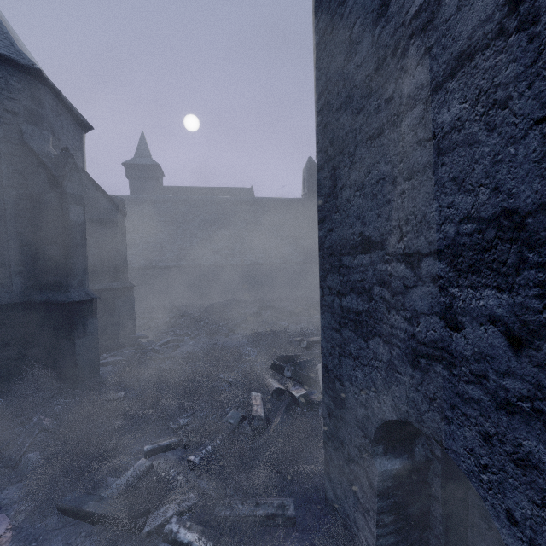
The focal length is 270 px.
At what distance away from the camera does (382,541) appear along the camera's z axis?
234 cm

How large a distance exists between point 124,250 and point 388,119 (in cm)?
972

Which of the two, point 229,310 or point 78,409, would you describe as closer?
point 78,409

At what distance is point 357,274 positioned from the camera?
95.5 inches

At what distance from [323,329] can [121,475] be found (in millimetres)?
3291

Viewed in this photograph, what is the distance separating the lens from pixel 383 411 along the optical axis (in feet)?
7.00

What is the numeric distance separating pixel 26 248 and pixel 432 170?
7.86 m

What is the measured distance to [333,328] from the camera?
2.96 meters

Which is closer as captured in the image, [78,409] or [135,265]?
[78,409]

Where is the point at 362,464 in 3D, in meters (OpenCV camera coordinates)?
(0.81, 1.75, 2.49)

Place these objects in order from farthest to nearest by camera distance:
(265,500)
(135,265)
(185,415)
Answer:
(135,265)
(185,415)
(265,500)

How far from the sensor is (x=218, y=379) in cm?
655

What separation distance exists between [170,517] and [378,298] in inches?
137

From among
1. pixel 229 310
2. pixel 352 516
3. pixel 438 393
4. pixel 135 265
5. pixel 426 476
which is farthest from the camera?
pixel 135 265

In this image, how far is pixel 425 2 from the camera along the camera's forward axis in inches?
61.9

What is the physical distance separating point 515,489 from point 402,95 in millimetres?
2202

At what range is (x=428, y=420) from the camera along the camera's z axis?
1.68 m

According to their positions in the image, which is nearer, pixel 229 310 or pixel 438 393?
pixel 438 393

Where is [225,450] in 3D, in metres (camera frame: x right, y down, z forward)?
(-0.68, 2.53, 3.91)

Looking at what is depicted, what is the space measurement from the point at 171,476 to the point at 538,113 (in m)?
4.80

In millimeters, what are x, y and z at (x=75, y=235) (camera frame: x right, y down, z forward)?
(-4462, -858, 6168)

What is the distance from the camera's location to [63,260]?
19.7 ft

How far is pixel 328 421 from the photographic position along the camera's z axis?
3.22 meters
